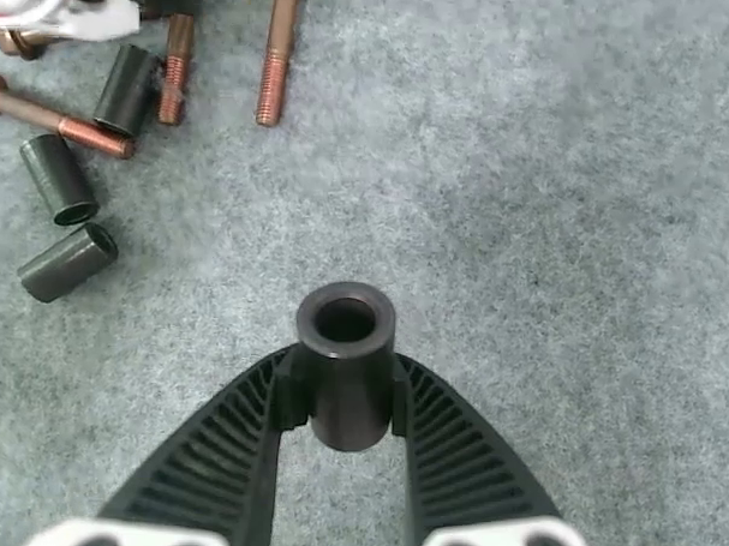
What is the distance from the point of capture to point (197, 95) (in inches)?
9.35

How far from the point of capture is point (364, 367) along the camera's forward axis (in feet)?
0.326

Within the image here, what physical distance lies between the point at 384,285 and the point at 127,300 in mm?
109

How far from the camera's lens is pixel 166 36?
9.51 inches

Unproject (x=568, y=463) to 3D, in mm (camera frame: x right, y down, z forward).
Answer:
(79, 74, 208)

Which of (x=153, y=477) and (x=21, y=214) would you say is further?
(x=21, y=214)

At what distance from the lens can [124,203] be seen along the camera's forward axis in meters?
0.237

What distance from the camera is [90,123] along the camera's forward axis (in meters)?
0.236

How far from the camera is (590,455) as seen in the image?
207mm

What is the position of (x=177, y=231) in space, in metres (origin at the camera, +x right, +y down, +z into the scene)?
(-0.080, -0.018, 0.233)

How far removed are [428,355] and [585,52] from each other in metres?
0.140

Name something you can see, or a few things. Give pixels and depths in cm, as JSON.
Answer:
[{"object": "dark sleeve", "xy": [346, 347], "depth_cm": 9.7}]

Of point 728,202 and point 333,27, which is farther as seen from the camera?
point 333,27

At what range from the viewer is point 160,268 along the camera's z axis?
23.2 cm

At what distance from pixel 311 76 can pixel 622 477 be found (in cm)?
20.4

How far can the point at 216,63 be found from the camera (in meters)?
0.238

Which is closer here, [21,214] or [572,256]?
[572,256]

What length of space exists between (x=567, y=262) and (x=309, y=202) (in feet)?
0.355
